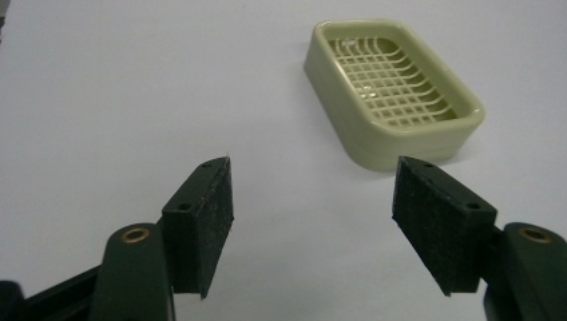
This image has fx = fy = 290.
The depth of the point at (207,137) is 7.2 inches.
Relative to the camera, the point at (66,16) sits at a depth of 9.5 inches.
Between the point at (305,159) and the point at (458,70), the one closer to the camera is the point at (305,159).
